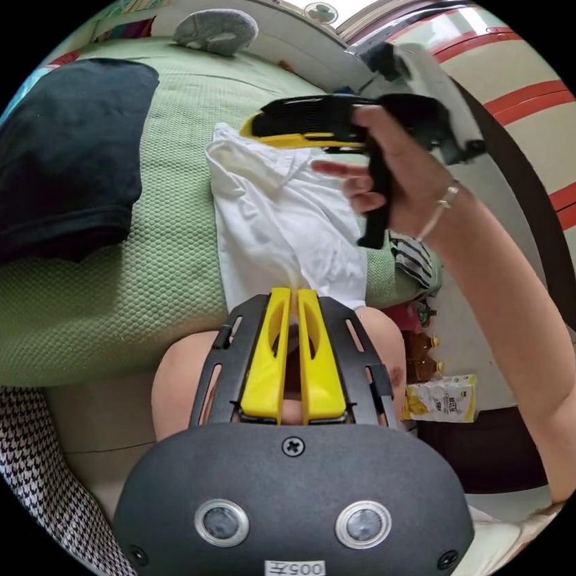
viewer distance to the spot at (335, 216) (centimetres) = 33.4
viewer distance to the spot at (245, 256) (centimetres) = 22.0
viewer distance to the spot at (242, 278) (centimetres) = 22.5
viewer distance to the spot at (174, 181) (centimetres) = 21.9
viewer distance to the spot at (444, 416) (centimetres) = 80.9
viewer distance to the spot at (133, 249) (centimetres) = 17.9
